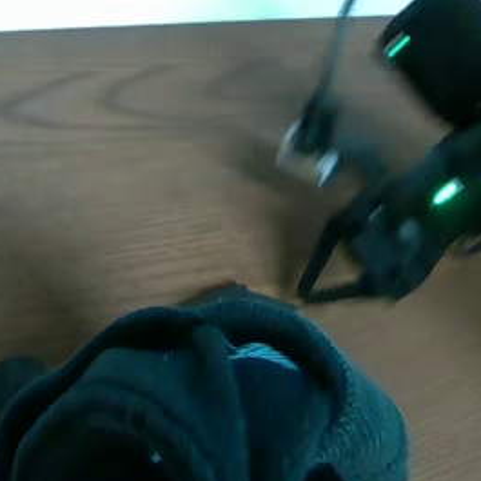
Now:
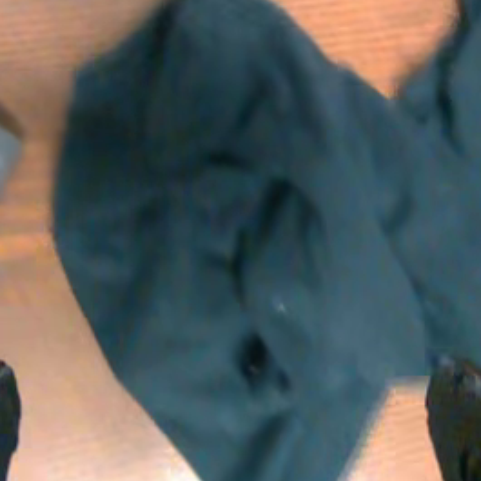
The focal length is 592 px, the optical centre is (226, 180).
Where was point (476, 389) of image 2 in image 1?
on the gripper
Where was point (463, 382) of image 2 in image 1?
on the gripper
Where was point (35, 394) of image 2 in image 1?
out of view
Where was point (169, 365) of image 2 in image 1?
out of view
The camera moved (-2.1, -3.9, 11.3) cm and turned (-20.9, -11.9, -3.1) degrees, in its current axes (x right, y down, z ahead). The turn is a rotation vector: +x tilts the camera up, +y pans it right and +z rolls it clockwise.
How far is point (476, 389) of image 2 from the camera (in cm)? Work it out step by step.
Same point in image 1: it moves with the camera, so can't triangulate
Depth by eye ≈ 8.3 cm
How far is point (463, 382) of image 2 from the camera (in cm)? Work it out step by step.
Same point in image 1: it moves with the camera, so can't triangulate
Depth by eye ≈ 8.8 cm
